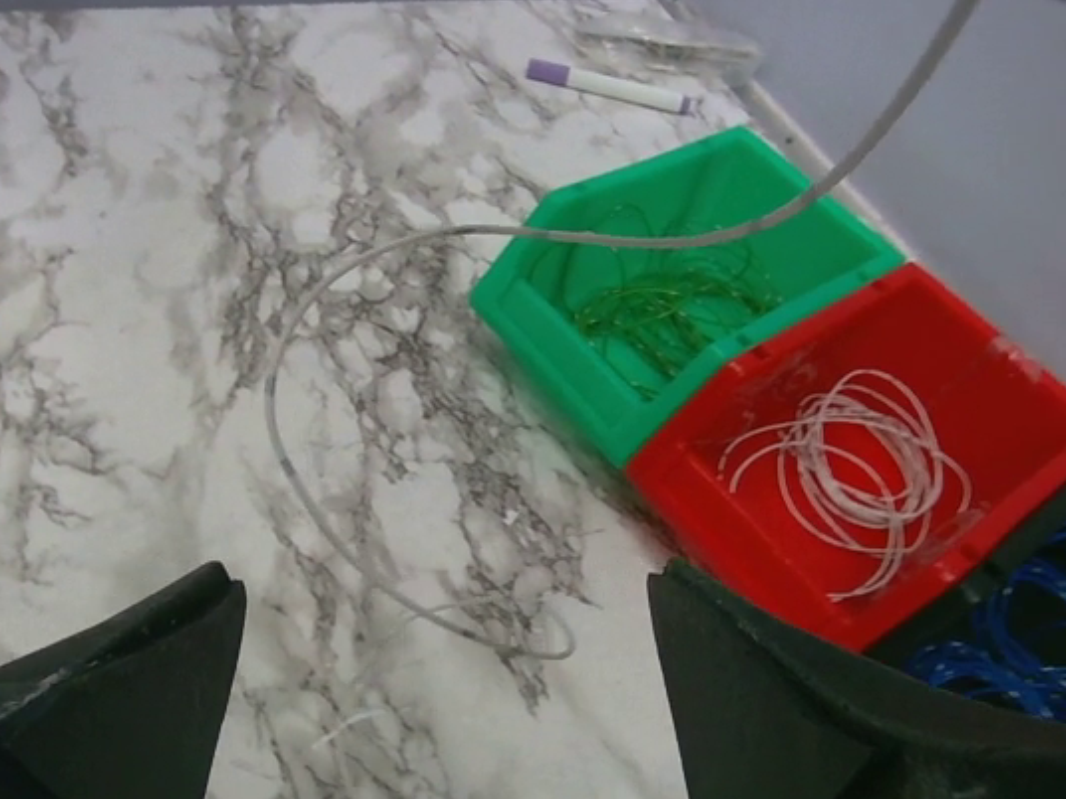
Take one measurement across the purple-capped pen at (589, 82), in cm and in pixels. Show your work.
True size ≈ 13.2 cm
Endpoints: (528, 68), (699, 108)
Apparent size = sqrt((699 - 528)^2 + (108 - 68)^2) = 176 px
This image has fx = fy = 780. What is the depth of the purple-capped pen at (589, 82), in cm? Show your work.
Distance = focal length * true size / apparent size = 780 * 13.2 / 176 = 58.5 cm
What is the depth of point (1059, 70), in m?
0.43
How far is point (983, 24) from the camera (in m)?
0.46
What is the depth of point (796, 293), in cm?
43.7
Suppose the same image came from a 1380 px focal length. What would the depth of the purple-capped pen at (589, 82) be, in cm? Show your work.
Distance = focal length * true size / apparent size = 1380 * 13.2 / 176 = 103.5 cm
